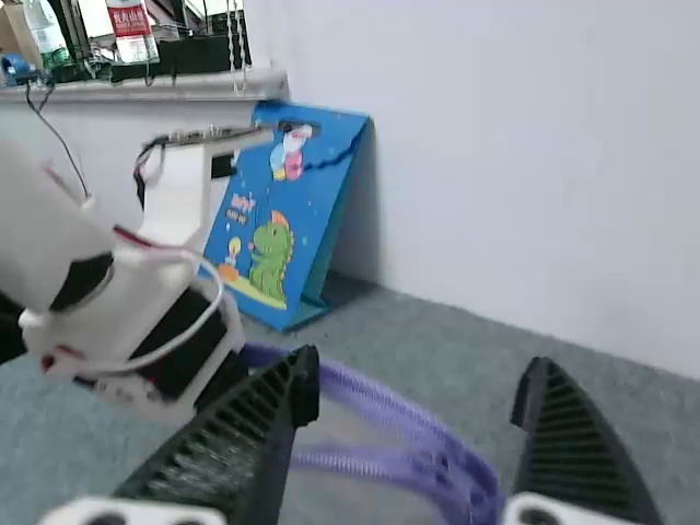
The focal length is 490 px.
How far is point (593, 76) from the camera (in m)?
0.395
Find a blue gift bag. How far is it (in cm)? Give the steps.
Position in the image: (287, 219)
Edge pixels: (256, 319), (304, 106)
Size in the image = sqrt((304 - 256)^2 + (319 - 106)^2) = 218 px
Real size ≈ 25.4 cm
Depth = focal length * real size / size in the image = 490 * 25.4 / 218 = 57.1 cm
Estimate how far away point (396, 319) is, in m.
0.566
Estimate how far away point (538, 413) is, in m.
0.095
